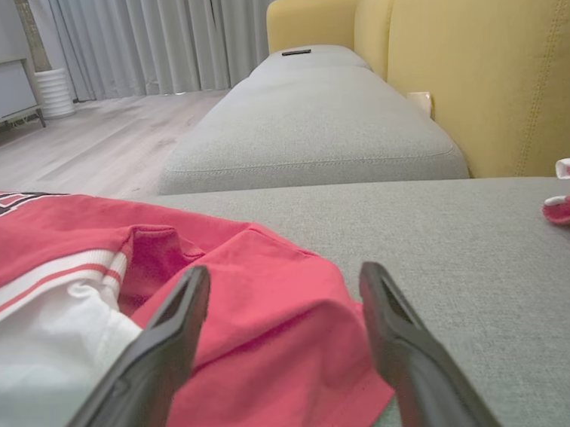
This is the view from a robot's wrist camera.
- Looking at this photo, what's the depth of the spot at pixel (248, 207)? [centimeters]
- about 38 cm
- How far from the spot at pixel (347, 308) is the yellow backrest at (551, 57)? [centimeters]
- about 52 cm
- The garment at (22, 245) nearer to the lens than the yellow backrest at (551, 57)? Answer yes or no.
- yes
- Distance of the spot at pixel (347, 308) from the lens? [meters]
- about 0.16 m
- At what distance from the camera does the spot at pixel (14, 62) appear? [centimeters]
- about 257 cm
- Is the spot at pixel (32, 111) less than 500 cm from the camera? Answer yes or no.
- yes
